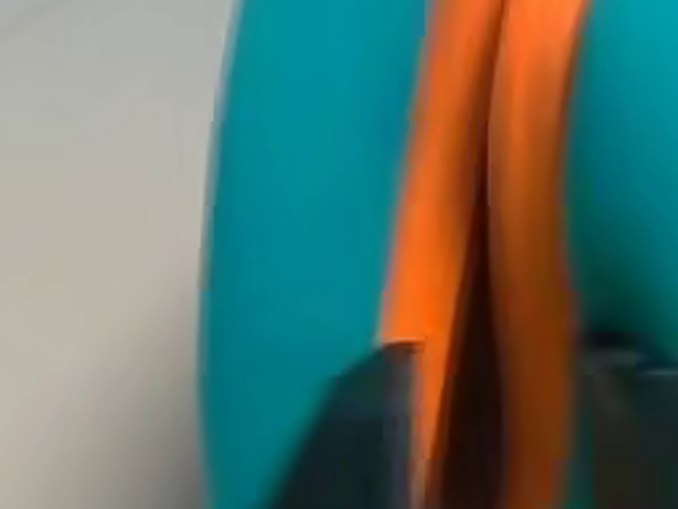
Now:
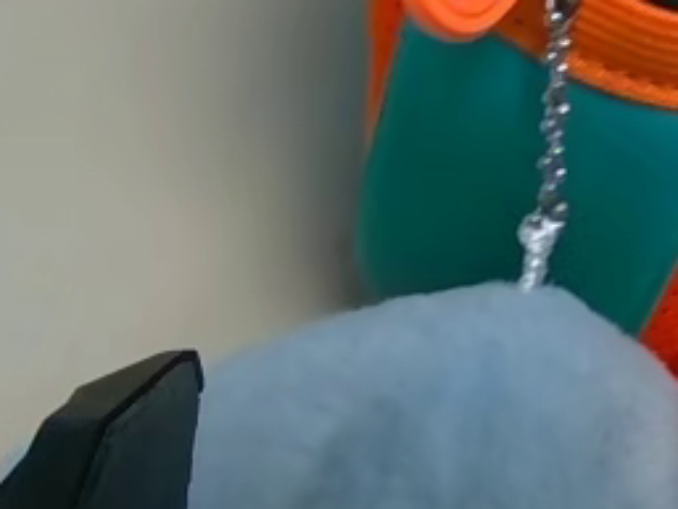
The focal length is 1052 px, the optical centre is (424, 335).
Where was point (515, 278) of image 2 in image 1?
out of view
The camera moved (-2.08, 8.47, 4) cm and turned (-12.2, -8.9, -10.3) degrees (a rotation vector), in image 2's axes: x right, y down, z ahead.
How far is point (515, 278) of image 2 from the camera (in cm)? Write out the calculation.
In image 1: out of view, so can't triangulate
Depth by eye: about 16.5 cm
